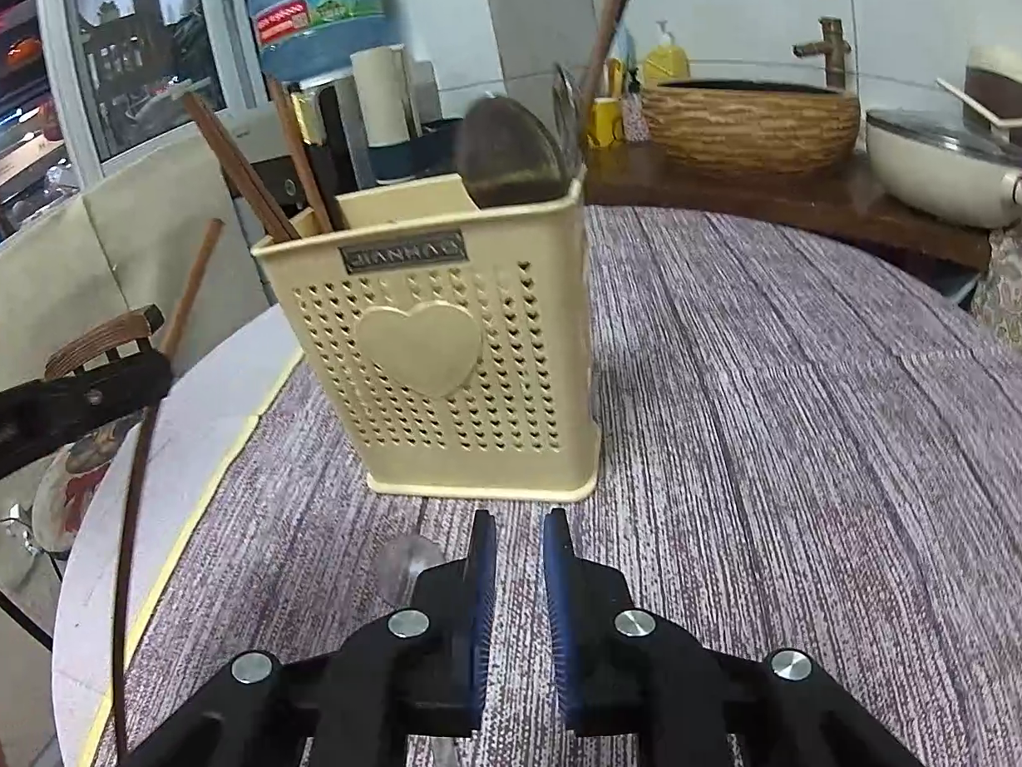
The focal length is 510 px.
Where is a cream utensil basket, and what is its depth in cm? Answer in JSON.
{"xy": [440, 322], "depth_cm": 20.4}
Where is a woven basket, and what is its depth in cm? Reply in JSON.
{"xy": [722, 126], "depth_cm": 61.2}
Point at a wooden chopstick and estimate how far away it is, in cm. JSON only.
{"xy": [218, 138], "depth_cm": 18.4}
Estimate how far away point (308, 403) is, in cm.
37.5
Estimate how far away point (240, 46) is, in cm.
80.2
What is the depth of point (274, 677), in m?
0.061
